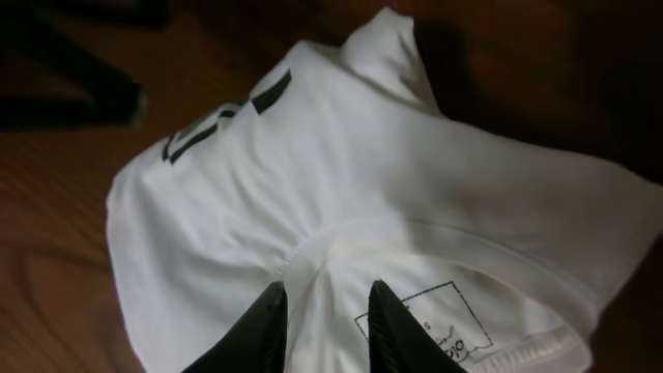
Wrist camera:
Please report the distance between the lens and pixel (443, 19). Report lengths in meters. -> Roughly 0.198 meters from the viewpoint.
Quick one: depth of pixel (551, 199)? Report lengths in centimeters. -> It's 14.8 centimeters away.
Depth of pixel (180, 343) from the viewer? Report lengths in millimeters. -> It's roughly 182 millimeters from the lens.
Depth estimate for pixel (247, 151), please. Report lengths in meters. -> 0.170 meters.
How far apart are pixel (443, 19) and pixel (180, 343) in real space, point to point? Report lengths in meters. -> Approximately 0.238 meters.
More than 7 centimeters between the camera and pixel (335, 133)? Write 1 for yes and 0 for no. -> 1
